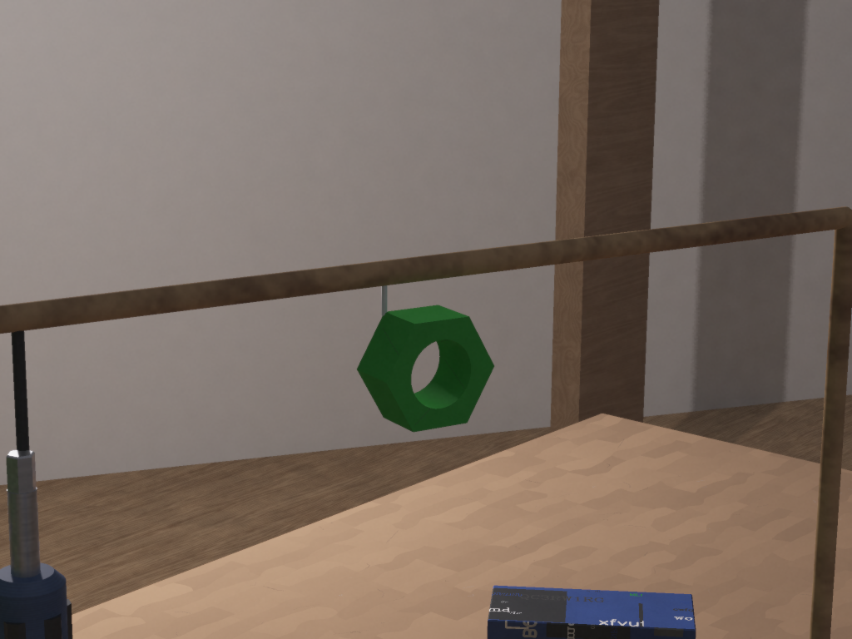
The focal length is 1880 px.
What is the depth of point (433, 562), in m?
1.478
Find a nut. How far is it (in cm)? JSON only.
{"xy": [451, 376], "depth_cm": 55.3}
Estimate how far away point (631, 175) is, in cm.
321.6
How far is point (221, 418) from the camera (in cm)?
369.7
